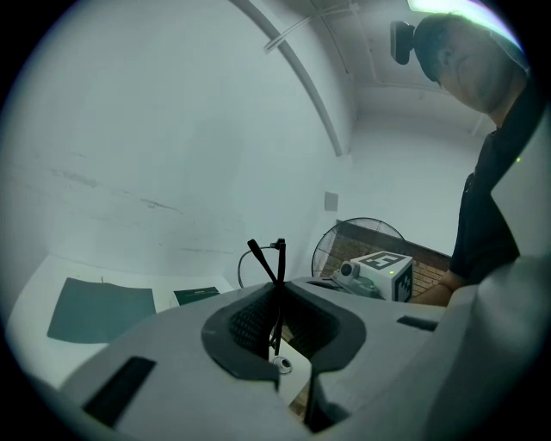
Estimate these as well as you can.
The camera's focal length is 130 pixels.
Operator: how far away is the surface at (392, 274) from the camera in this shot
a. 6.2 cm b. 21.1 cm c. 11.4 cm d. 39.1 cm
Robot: c
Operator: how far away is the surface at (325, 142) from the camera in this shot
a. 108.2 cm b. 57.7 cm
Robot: a
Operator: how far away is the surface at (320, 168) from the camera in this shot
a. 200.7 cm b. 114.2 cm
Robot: b
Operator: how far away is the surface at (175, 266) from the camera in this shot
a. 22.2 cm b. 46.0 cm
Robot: b
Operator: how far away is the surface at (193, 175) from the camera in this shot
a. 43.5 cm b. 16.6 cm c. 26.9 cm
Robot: a
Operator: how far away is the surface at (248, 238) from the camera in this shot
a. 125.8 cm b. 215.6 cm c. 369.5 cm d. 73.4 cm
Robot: d
